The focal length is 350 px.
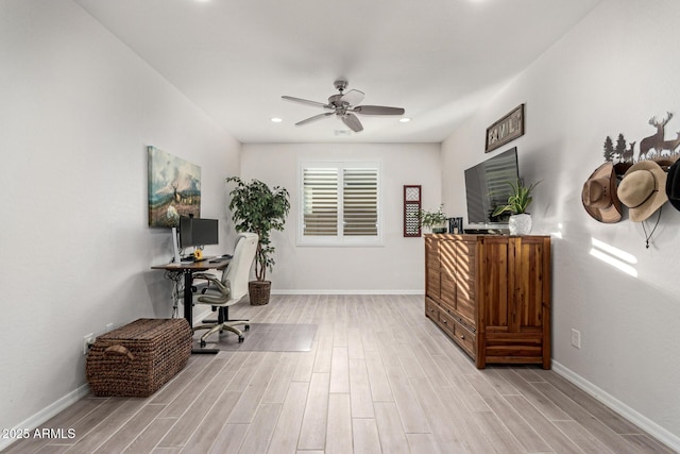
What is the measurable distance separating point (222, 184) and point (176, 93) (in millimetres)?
1731

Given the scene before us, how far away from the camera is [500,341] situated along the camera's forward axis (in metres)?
2.96

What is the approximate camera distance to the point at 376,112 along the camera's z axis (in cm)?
357

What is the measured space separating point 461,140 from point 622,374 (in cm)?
374

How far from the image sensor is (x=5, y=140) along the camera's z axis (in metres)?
1.93

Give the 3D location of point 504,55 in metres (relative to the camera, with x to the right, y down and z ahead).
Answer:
(1.47, -1.53, 3.14)

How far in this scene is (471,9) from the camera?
8.09 ft

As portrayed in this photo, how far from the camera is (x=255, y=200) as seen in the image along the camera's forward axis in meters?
5.50

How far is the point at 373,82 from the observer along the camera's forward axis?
3705 mm

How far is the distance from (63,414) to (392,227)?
198 inches

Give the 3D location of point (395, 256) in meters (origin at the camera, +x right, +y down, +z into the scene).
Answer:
(1.00, 0.53, 6.26)

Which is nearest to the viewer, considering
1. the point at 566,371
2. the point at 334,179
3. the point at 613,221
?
the point at 613,221

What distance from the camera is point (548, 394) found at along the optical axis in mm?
2486

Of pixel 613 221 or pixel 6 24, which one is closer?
pixel 6 24

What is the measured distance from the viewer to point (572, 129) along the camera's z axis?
2.73 meters

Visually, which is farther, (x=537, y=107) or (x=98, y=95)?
(x=537, y=107)

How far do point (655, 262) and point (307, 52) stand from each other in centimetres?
292

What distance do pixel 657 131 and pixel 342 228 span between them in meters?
4.68

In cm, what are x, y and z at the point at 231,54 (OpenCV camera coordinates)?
(-97, -153, 311)

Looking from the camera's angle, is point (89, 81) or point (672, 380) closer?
point (672, 380)

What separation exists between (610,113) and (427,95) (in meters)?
2.03

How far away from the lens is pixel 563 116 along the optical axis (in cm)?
283

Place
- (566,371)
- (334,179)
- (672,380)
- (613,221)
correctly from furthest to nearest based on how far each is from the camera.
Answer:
(334,179)
(566,371)
(613,221)
(672,380)
